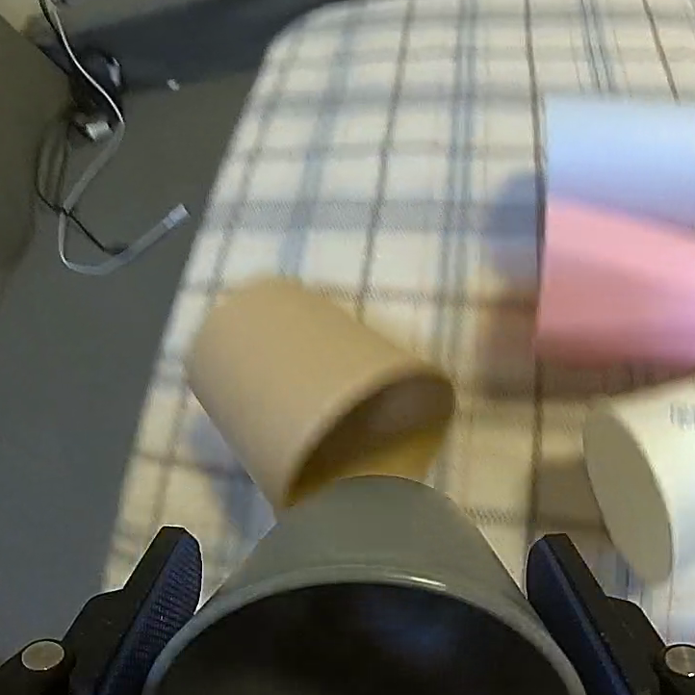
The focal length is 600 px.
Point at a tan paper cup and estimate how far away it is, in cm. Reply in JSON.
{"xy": [309, 395], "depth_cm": 19.8}
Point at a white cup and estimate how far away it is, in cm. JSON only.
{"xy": [689, 460], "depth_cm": 16.9}
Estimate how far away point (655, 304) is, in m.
0.209
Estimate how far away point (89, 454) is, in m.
0.582
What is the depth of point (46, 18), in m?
0.721
